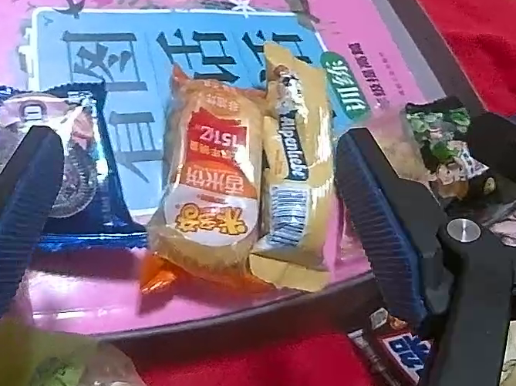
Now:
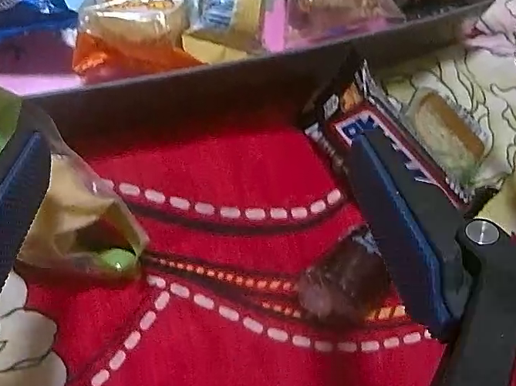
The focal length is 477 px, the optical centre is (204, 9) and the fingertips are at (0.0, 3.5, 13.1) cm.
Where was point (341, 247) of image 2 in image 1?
out of view
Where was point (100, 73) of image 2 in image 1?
[167, 293]
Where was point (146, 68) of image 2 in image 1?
[213, 290]
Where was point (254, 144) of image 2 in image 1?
[307, 359]
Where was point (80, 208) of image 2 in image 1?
out of view
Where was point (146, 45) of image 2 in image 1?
[216, 270]
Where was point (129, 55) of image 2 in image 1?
[197, 276]
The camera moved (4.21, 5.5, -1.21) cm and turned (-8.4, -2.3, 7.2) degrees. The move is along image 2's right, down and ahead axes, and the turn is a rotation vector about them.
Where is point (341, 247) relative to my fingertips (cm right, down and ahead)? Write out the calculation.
Same point in image 1: out of view, so can't triangulate
Depth by eye ≈ 14.3 cm
Right of the camera ≈ 4.7 cm
Down from the camera ≈ 8.1 cm
Offset = (right, down, depth) - fingertips = (4.7, 8.1, 14.3) - (0.0, 3.5, 13.1) = (4.7, 4.6, 1.2) cm
Between the fingers? no
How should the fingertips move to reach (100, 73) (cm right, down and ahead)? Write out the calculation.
Same point in image 1: (167, 293)
Lens distortion: too large to triangulate
Depth by eye ≈ 17.5 cm
Right of the camera = (x - centre x) * depth / focal length = (100 - 204) * 17.5 / 477 = -3.8 cm
Down from the camera = (y - centre y) * depth / focal length = (73 - 9) * 17.5 / 477 = 2.3 cm
Offset = (right, down, depth) - fingertips = (-3.8, 2.3, 17.5) - (0.0, 3.5, 13.1) = (-3.8, -1.2, 4.4) cm
Between the fingers? no
